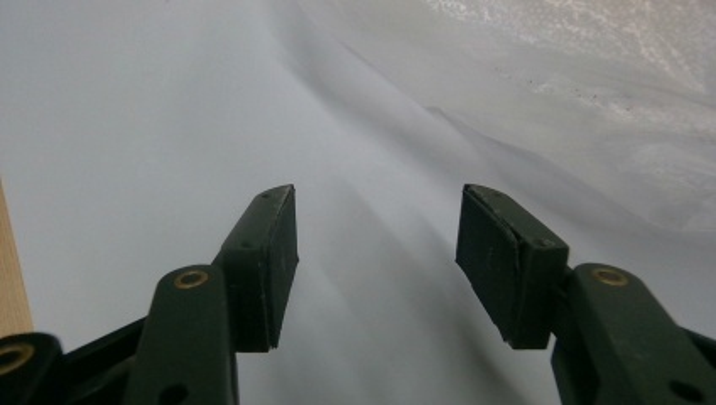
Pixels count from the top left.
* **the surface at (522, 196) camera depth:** 12.6 centimetres
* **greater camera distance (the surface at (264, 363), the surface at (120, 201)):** the surface at (120, 201)
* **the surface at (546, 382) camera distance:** 10.0 centimetres
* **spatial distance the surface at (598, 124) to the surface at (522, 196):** 4.2 centimetres
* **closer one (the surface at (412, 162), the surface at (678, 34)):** the surface at (678, 34)
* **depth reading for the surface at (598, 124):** 8.7 centimetres
